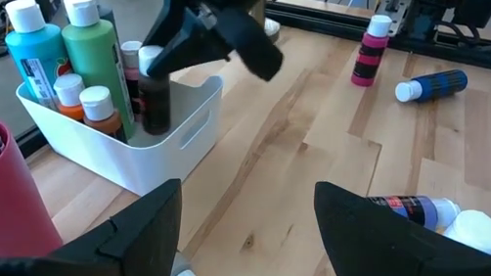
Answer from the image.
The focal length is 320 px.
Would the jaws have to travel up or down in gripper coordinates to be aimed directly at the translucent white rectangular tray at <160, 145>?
down
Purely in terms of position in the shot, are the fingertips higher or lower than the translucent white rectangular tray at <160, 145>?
lower
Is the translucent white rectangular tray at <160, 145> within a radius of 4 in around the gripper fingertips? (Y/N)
N
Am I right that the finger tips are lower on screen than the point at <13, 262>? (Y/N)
N
